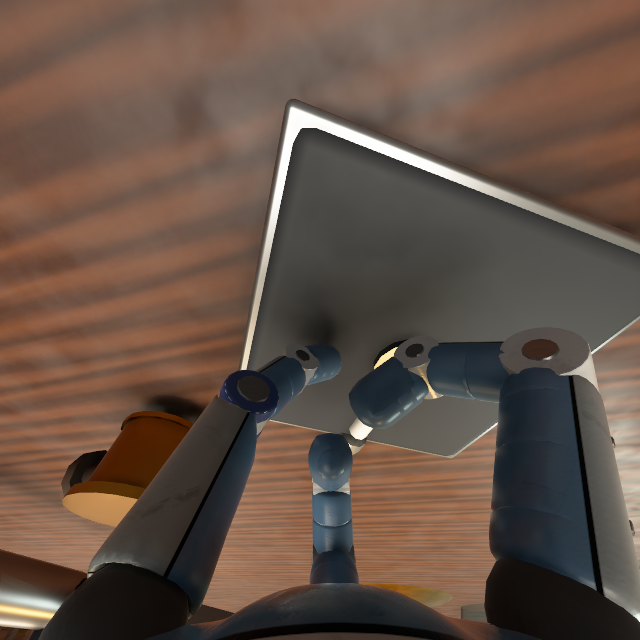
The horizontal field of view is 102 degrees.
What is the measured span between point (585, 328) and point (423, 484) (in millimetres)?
251

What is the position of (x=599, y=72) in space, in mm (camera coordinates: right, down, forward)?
(98, -86, 91)

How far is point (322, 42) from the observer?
8.9cm

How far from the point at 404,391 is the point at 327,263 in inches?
2.40

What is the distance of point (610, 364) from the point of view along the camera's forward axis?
0.570ft

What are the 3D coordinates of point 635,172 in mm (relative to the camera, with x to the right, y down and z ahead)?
(131, -61, 108)

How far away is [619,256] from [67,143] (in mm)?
236

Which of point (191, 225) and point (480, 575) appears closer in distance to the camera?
point (191, 225)

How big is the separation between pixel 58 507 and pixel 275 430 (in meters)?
0.439

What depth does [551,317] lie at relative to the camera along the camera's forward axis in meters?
0.126

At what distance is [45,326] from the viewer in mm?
174

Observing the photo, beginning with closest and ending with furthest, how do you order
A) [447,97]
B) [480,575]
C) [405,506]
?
[447,97]
[405,506]
[480,575]

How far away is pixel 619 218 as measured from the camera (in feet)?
0.390

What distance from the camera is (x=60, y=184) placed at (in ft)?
0.394

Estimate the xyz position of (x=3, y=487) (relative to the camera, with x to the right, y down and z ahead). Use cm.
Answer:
(-43.8, 23.2, 35.9)

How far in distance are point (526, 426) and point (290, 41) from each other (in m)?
0.133

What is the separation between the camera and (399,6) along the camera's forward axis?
84 millimetres

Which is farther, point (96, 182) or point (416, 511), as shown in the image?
point (416, 511)

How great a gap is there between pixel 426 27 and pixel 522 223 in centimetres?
7.5

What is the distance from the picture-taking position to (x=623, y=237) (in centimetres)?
10.5

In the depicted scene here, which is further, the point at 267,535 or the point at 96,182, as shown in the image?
the point at 267,535

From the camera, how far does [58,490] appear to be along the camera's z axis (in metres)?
0.358

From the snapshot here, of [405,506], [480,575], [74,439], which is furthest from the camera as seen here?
[480,575]
